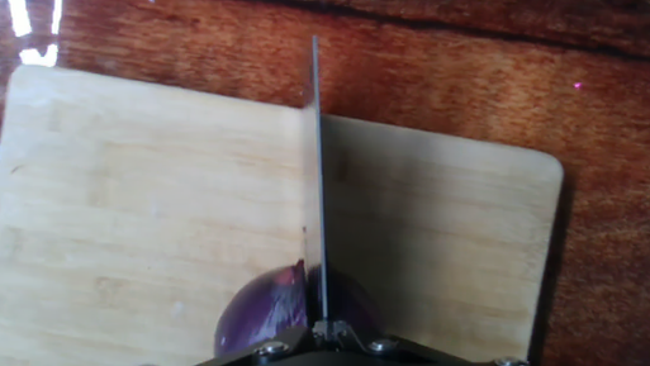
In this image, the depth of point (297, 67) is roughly thirty-six centimetres.
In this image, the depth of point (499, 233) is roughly thirty-four centimetres.
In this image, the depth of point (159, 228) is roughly thirty-five centimetres.
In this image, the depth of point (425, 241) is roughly thirty-four centimetres.
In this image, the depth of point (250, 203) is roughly thirty-four centimetres.
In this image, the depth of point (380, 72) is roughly thirty-six centimetres.
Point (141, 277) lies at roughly thirty-five centimetres from the camera.
